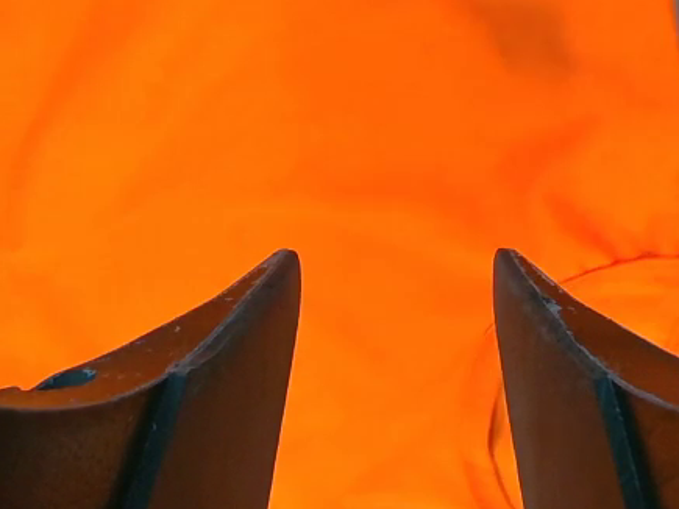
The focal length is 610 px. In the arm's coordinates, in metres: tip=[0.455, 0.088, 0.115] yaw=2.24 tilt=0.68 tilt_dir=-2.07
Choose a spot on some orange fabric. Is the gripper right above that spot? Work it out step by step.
Orange fabric: at (367, 39)
Going straight down, the gripper lands at: (470, 173)
Offset right in the image ~ -0.040 m
Offset up in the image ~ 0.049 m
Image right, in the arm's axes = (cos(yaw), sin(yaw)) = (cos(2.24), sin(2.24)) = (-0.620, 0.784)
Image up, in the arm's axes = (-sin(yaw), cos(yaw)) = (-0.784, -0.620)
Move = offset right * image right + offset up * image up = -0.040 * (-0.620, 0.784) + 0.049 * (-0.784, -0.620) = (-0.014, -0.062) m
New position = tip + move = (0.455, 0.088) + (-0.014, -0.062) = (0.441, 0.026) m
Length of the move = sqrt((-0.014)**2 + (-0.062)**2) = 0.064 m
Lined up (within 0.02 m)? 0.064 >= 0.02, so no
